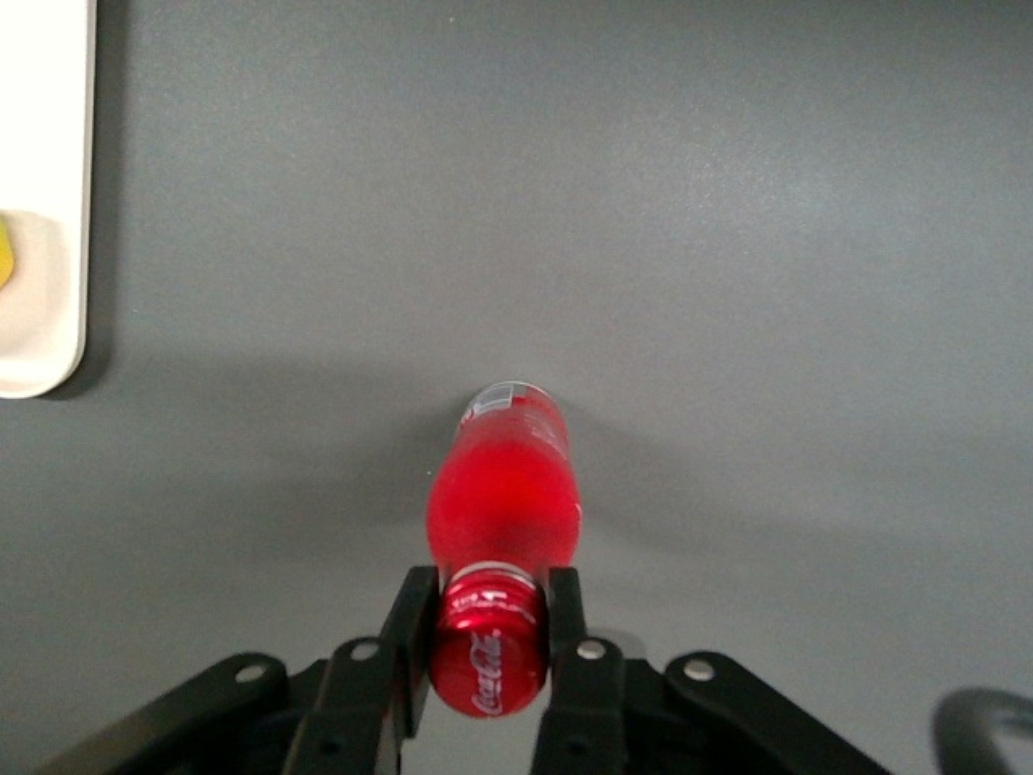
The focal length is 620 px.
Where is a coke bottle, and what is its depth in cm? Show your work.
Position in the image: (504, 509)
Opposite edges: (431, 548), (573, 548)
Size in the image = 573 − 431 = 142 px
Actual size ≈ 4.0 cm
Distance from the camera = focal length × actual size ÷ size in the image = 620 × 4.0 ÷ 142 = 17.5 cm
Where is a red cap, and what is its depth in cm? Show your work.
Position in the image: (489, 661)
Opposite edges: (480, 718), (504, 566)
Size in the image = √((504 − 480)² + (718 − 566)²) = 154 px
Actual size ≈ 3.0 cm
Distance from the camera = focal length × actual size ÷ size in the image = 620 × 3.0 ÷ 154 = 12.1 cm
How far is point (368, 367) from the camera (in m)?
0.298
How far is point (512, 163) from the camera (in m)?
0.283
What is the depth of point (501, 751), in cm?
34.0
